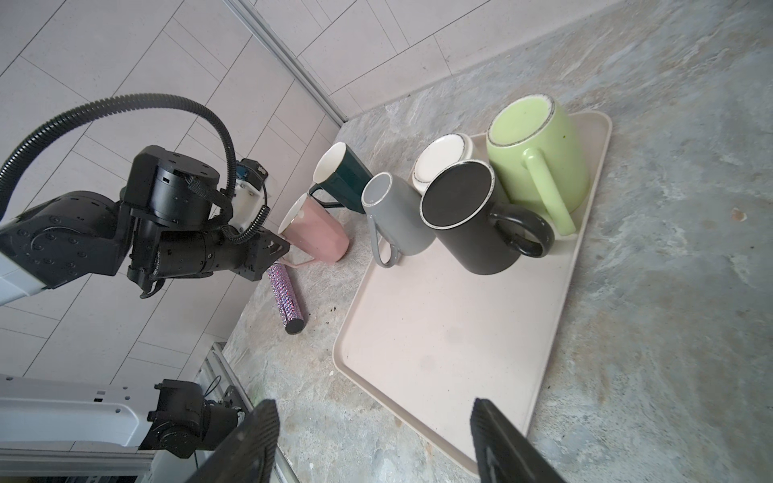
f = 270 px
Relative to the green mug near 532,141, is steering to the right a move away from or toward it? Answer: toward
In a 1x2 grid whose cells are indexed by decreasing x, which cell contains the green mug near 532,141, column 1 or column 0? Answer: column 0
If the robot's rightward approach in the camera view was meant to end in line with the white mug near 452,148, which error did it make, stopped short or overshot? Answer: stopped short
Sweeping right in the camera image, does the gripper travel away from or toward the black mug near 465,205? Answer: toward
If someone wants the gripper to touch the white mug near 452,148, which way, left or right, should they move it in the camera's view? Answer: right
